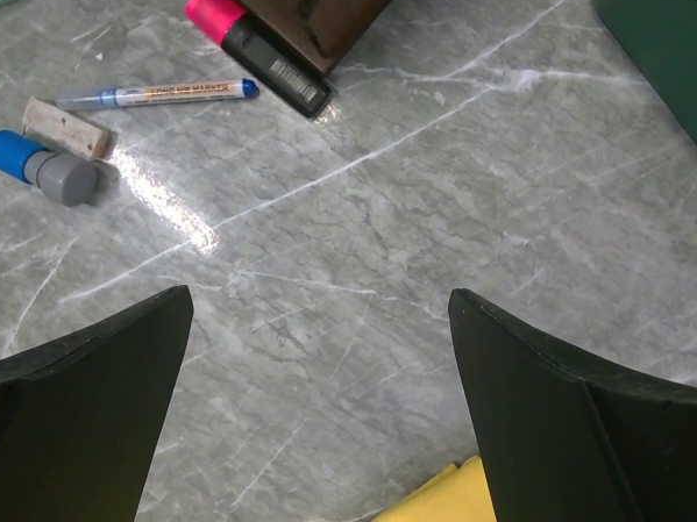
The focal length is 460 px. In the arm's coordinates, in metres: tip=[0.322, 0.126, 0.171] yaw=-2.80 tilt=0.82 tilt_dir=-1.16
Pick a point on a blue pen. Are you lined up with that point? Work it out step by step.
Blue pen: pixel (156, 94)
Going straight down, the gripper lands at: (346, 254)
Gap right in the picture: about -0.123 m
Gap up in the picture: about 0.107 m
Picture right, in the arm's axes = (cos(yaw), sin(yaw)) = (cos(-2.80), sin(-2.80)) = (-0.942, -0.335)
Picture up, in the arm's axes = (-sin(yaw), cos(yaw)) = (0.335, -0.942)
Move = gap right * picture right + gap up * picture up = -0.123 * (-0.942, -0.335) + 0.107 * (0.335, -0.942) = (0.152, -0.060) m
Goal = tip + move = (0.322, 0.126) + (0.152, -0.060) = (0.474, 0.066) m
Distance to move = sqrt(0.152^2 + (-0.060)^2) = 0.163 m
Lined up (within 0.02 m)? 0.163 >= 0.02, so no
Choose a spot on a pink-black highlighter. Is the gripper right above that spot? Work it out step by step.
Pink-black highlighter: pixel (249, 40)
Going straight down, the gripper lands at: (346, 254)
Gap right in the picture: about -0.059 m
Gap up in the picture: about 0.137 m
Picture right, in the arm's axes = (cos(yaw), sin(yaw)) = (cos(-2.80), sin(-2.80)) = (-0.942, -0.335)
Picture up, in the arm's axes = (-sin(yaw), cos(yaw)) = (0.335, -0.942)
Move = gap right * picture right + gap up * picture up = -0.059 * (-0.942, -0.335) + 0.137 * (0.335, -0.942) = (0.101, -0.109) m
Goal = tip + move = (0.322, 0.126) + (0.101, -0.109) = (0.423, 0.017) m
Distance to move = sqrt(0.101^2 + (-0.109)^2) = 0.149 m
Lined up (within 0.02 m)? 0.149 >= 0.02, so no
